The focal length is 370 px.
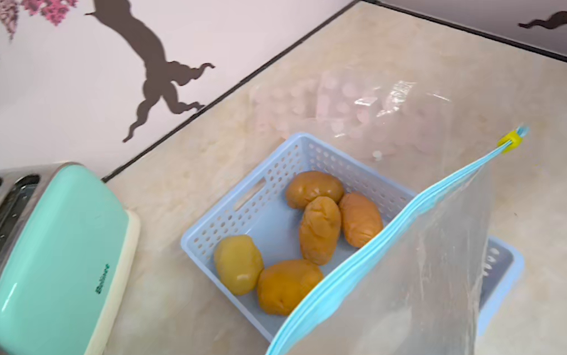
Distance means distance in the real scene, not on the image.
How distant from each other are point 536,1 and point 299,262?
709mm

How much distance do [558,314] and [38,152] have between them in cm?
80.9

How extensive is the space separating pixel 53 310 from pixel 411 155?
1.848 ft

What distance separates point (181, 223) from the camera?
2.045ft

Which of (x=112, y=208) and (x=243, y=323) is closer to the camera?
(x=243, y=323)

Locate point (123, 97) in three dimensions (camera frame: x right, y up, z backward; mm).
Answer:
(-318, 147, -717)

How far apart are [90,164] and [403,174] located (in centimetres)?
58.7

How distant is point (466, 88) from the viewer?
72.6 centimetres

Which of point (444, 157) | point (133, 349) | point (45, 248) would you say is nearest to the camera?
point (45, 248)

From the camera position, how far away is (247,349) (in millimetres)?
478

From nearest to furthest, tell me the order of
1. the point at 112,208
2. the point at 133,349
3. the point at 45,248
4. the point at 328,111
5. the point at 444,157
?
the point at 45,248, the point at 133,349, the point at 112,208, the point at 444,157, the point at 328,111

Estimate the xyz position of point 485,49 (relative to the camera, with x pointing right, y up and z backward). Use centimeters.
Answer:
(39.5, 23.4, -78.8)

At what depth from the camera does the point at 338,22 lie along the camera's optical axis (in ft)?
3.127

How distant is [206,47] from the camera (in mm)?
809

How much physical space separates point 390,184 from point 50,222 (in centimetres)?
43.4

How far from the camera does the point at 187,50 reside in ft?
2.555

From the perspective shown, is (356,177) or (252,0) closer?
(356,177)

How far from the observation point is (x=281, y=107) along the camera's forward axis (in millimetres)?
769

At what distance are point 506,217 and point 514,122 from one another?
187 millimetres

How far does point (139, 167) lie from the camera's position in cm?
72.9

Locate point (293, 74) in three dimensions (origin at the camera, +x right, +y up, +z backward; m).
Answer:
(0.018, 0.211, -0.843)

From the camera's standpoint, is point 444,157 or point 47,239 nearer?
point 47,239

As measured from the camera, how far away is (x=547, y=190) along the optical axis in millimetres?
567
